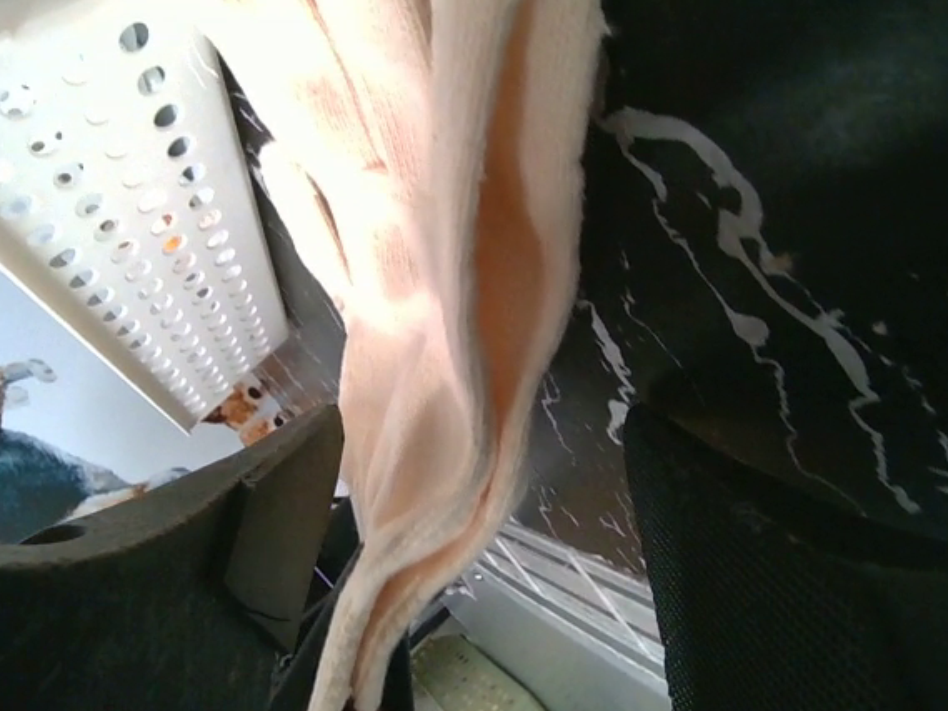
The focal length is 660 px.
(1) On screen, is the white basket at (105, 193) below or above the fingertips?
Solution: above
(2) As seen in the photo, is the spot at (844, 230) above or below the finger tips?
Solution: above
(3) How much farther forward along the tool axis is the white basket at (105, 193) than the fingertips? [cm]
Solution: 7.5 cm
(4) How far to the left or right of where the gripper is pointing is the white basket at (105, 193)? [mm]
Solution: 114 mm left
